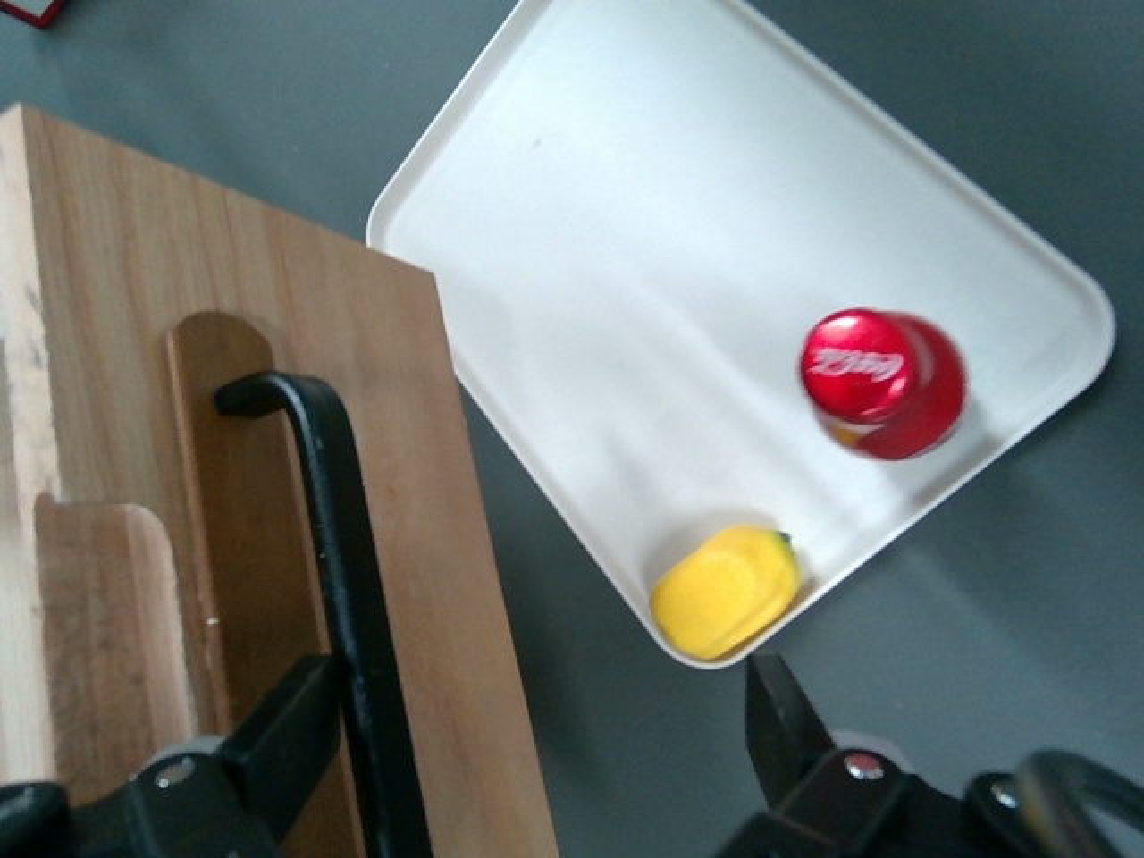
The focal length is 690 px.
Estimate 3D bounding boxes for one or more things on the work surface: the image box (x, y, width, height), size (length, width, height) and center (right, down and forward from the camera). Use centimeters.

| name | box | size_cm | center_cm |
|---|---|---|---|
| red object | [801, 307, 166, 152] | [5.2, 5.0, 12.0] | [13.0, -1.5, 28.0] |

